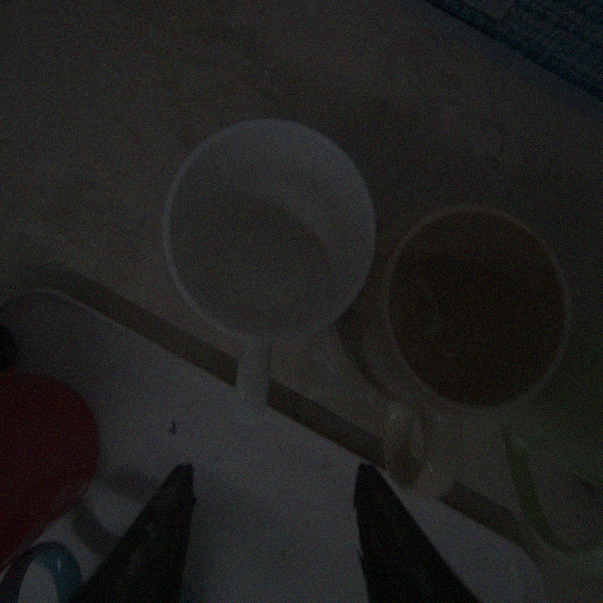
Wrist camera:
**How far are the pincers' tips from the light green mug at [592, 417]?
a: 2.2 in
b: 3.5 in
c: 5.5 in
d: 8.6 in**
c

